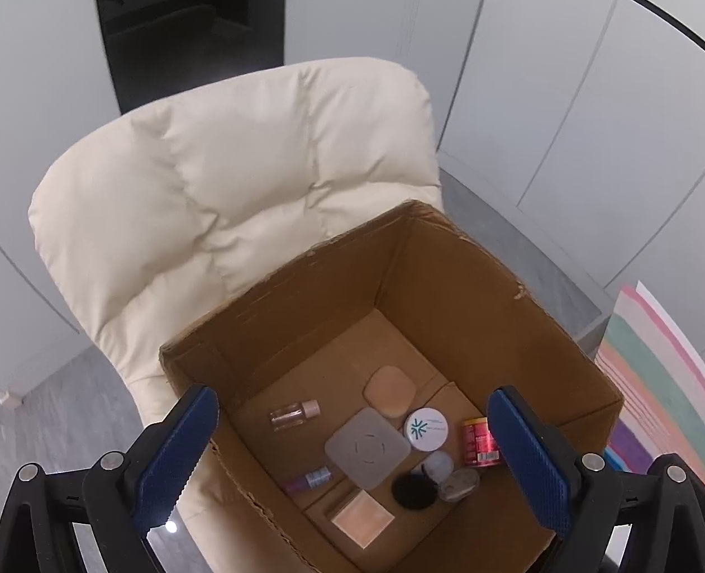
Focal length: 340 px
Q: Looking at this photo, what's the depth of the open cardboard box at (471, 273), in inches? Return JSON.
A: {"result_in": 12.7}
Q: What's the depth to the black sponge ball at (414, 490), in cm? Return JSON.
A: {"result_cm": 35.9}
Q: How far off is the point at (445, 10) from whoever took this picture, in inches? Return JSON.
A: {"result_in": 30.7}
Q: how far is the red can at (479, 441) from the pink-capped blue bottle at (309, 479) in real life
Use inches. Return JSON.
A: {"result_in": 8.2}
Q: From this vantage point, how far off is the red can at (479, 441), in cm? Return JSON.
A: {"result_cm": 36.7}
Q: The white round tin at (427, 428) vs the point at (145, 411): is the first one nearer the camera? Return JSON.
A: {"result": false}
